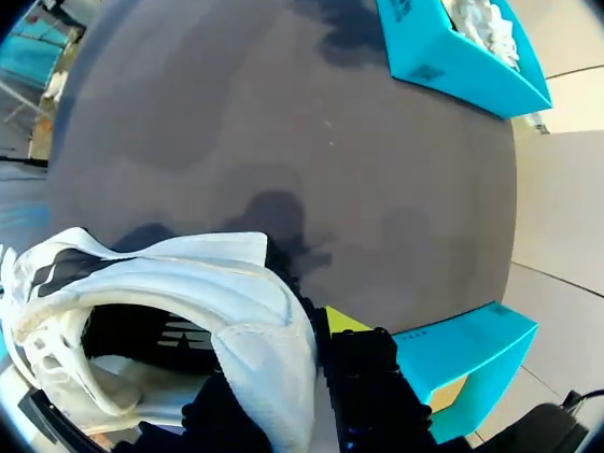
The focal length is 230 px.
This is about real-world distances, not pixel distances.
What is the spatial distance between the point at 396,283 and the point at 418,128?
0.23 metres

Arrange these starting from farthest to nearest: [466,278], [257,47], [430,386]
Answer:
1. [466,278]
2. [257,47]
3. [430,386]

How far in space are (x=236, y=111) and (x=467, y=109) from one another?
387mm

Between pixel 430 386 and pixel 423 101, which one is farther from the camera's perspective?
pixel 423 101

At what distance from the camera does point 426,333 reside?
0.31 metres

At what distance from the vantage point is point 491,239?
32.6 centimetres

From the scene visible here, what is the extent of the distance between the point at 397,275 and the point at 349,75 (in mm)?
297

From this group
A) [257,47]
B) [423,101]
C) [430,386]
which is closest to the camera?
[430,386]

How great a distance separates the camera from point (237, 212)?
27.2 cm

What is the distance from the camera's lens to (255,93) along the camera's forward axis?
0.827 ft

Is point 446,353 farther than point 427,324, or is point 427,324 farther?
point 427,324

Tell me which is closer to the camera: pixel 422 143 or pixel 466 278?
pixel 422 143

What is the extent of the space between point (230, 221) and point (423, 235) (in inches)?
10.72

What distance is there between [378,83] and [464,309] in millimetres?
432

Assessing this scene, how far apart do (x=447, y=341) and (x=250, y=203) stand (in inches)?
14.31

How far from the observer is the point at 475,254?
325mm

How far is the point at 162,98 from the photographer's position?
236 mm

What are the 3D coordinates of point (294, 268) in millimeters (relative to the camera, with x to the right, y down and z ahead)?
(-10, 54, 290)

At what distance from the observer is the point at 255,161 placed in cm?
26.6

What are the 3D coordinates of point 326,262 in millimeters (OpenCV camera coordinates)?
(32, 47, 293)

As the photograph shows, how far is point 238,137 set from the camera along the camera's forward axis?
25.9 cm

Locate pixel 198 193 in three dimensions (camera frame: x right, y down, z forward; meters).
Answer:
(-0.130, -0.042, 0.263)

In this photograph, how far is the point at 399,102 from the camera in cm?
27.2
